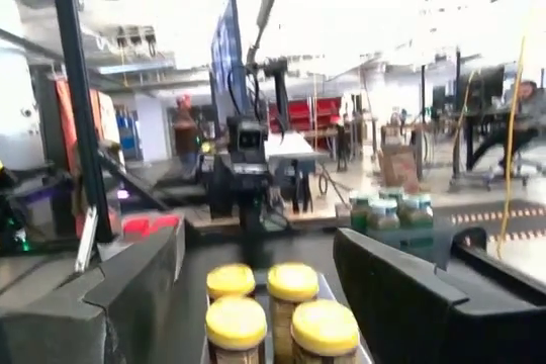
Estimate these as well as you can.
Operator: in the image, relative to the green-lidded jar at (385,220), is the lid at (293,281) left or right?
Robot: left
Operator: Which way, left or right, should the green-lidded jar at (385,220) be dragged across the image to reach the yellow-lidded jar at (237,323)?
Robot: left
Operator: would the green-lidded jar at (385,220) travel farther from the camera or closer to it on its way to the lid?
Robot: closer
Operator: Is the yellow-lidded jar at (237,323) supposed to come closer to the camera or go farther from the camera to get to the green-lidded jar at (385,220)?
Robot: farther
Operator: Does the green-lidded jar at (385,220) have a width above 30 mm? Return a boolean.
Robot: true
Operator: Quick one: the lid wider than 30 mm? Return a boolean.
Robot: true
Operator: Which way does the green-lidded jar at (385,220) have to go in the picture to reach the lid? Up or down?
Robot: down
